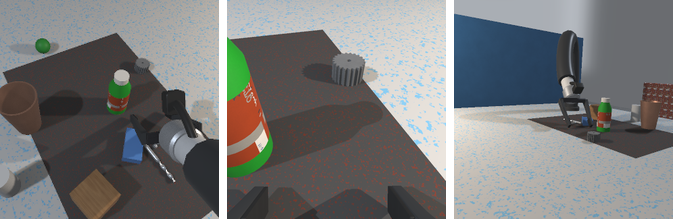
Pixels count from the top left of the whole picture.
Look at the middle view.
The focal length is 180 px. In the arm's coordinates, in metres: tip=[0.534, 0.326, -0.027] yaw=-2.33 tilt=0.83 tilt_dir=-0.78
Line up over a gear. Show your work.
Gear: at (348, 69)
Spot straight below the gripper: (327, 203)
Offset right in the picture ≈ 0.023 m
Offset up in the picture ≈ 0.130 m
Picture right, in the arm's axes = (cos(yaw), sin(yaw)) = (cos(-2.33), sin(-2.33)) = (-0.688, -0.725)
Picture up, in the arm's axes = (-sin(yaw), cos(yaw)) = (0.725, -0.688)
Move = offset right × picture right + offset up × picture up = 0.023 × (-0.688, -0.725) + 0.130 × (0.725, -0.688) = (0.078, -0.106) m
New position = tip + move = (0.534, 0.326) + (0.078, -0.106) = (0.612, 0.220) m
Distance to move = √(0.078² + (-0.106)²) = 0.132 m
Lined up to begin with (within 0.02 m)? 0.132 ≥ 0.02, so no
